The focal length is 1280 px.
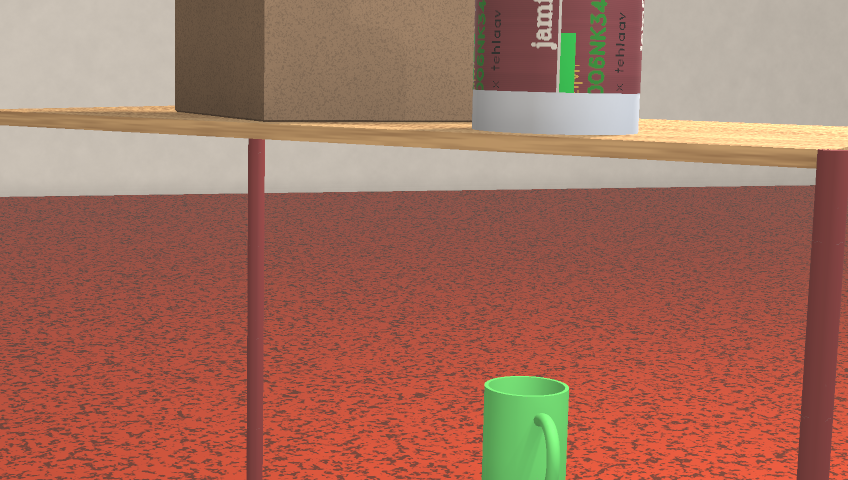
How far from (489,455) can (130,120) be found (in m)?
0.531

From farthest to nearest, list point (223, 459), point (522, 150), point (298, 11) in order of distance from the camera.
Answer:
point (223, 459) > point (298, 11) > point (522, 150)

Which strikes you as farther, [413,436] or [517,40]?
[413,436]

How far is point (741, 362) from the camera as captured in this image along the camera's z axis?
1.513 metres

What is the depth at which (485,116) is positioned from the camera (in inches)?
18.64

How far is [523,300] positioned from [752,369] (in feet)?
1.577

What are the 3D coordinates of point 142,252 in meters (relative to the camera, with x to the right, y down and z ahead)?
(-0.505, 0.022, 2.290)

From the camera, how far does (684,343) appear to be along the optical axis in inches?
63.53

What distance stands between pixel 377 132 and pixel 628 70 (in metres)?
0.095

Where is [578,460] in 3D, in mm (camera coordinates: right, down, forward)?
(135, 192, 1113)

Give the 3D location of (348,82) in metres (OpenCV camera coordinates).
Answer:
(-0.031, -0.065, 0.523)

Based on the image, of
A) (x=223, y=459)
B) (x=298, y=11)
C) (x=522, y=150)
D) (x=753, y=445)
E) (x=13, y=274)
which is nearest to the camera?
(x=522, y=150)

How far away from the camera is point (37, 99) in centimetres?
318.2

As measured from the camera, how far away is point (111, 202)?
3.109 metres

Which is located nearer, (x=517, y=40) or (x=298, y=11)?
(x=517, y=40)

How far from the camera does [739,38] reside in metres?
3.939

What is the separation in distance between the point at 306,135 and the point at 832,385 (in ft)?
0.692

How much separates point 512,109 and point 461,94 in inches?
3.56

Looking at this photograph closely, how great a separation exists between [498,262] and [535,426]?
131.4 centimetres

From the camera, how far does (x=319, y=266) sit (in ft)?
7.135

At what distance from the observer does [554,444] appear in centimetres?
92.9

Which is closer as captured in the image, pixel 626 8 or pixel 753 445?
pixel 626 8

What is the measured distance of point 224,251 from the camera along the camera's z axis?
2.326 m
